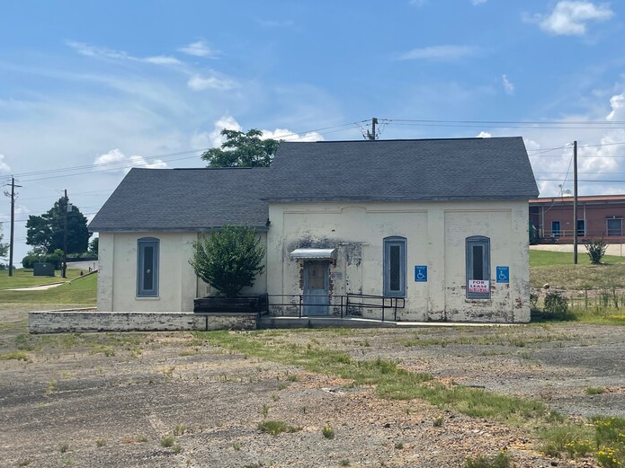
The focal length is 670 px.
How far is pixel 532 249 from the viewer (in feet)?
174

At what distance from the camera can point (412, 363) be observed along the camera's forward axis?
1394cm

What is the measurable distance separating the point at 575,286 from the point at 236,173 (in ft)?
60.9

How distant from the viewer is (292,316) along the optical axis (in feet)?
84.7

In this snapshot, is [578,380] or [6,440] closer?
[6,440]

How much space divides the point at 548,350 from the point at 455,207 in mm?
10288

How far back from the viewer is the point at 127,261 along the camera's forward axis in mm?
27049

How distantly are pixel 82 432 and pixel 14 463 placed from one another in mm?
1364

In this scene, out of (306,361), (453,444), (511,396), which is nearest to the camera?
(453,444)

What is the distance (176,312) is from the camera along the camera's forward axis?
85.4 ft

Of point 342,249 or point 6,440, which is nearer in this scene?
point 6,440

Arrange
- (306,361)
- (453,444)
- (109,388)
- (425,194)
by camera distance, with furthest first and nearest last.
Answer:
(425,194)
(306,361)
(109,388)
(453,444)

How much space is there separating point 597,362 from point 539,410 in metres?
5.26

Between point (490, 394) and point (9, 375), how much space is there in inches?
384

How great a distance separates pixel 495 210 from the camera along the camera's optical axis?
24752mm

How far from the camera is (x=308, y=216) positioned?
26.2 metres

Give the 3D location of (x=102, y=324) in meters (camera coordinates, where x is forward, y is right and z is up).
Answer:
(24.01, -7.52, -3.24)

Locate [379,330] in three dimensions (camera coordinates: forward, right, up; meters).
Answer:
(22.67, 2.28, -3.25)

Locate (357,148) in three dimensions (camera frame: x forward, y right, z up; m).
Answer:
(29.50, 1.98, 3.75)

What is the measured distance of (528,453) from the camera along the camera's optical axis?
22.8ft

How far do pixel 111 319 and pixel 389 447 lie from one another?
18441mm

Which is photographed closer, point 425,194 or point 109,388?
point 109,388

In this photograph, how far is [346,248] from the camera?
25712mm
